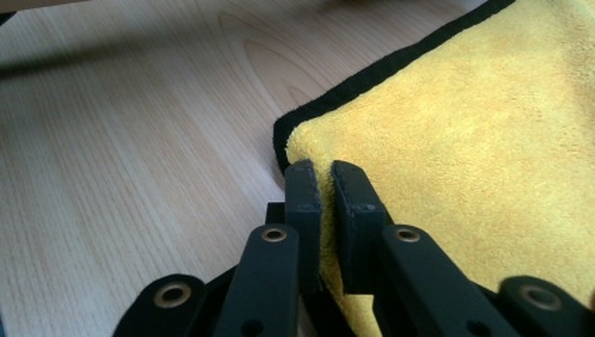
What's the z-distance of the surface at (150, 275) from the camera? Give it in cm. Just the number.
11.9
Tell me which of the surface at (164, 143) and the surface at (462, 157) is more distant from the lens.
surface at (164, 143)
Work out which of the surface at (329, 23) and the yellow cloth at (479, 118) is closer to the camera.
yellow cloth at (479, 118)
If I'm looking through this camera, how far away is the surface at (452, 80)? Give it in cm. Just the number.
16.5
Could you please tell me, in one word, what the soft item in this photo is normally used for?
Cleaning
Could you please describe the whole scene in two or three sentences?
A yellow cloth with a black border lies on a light surface with a wood-grain pattern. The black jaws of a gripper reach in from the bottom of the photo, with part of the cloth's edge between them.
